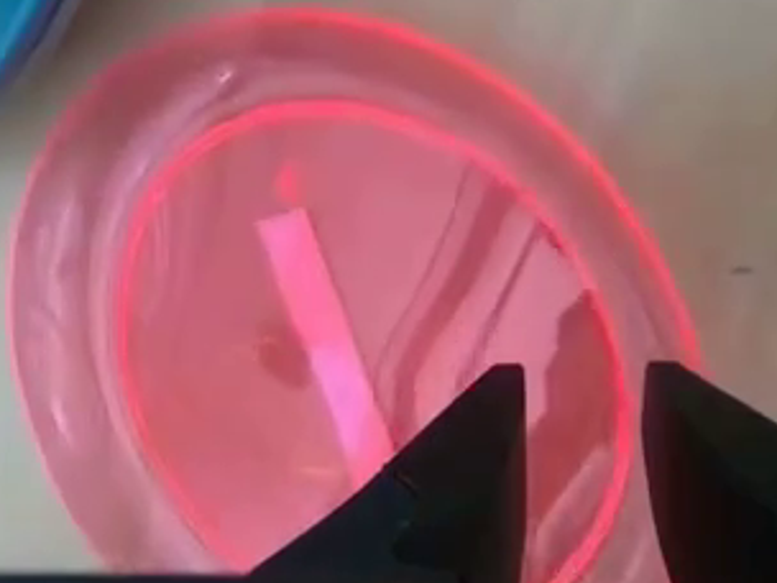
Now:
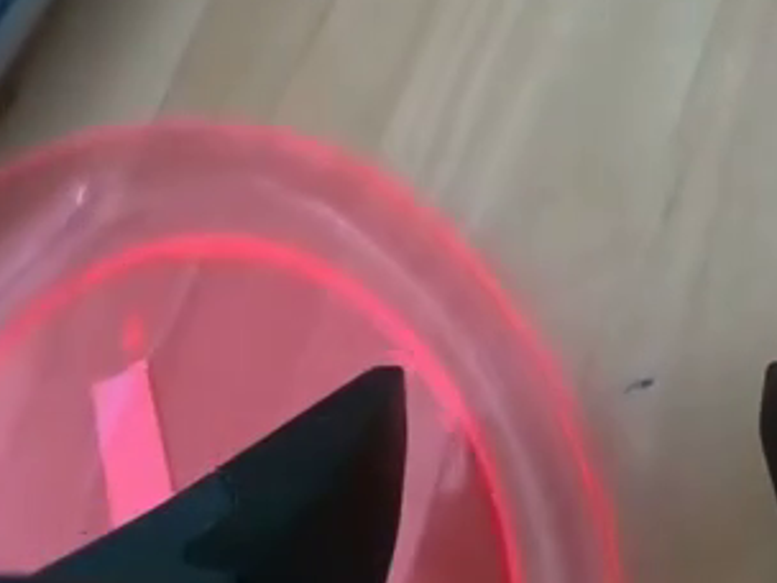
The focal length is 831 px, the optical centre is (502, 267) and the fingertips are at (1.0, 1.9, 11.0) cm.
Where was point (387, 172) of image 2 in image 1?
[500, 65]
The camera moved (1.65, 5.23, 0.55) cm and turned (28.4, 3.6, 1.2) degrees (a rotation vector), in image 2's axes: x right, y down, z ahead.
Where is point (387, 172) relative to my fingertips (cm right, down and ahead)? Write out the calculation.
In image 1: (500, 65)
Lens distortion: small
Corrected for the turn = (500, 65) rotated by (-28.4, -3.6, -1.2) degrees = (447, 486)
Shift in y = 486 - 172 = 314 px
Pixels from centre = 486 - 267 = 219 px
Depth = (focal length · move down - pixels from centre · move ahead) / shift = (831 · 5.23 - 219 · 0.55) / 314 = (4346.13 - 120.45) / 314 = 4225.68 / 314 = 13.5 cm
Right of the camera = (x - centre x) · depth / focal length = (387 - 502) · 13.5 / 831 = -1.9 cm
Down from the camera = (y - centre y) · depth / focal length = (172 - 267) · 13.5 / 831 = -1.5 cm
From the fingertips = (right, down, depth) - fingertips = (-1.9, -1.5, 13.5) - (1.0, 1.9, 11.0) = (-2.9, -3.4, 2.5) cm
Between the fingers? no
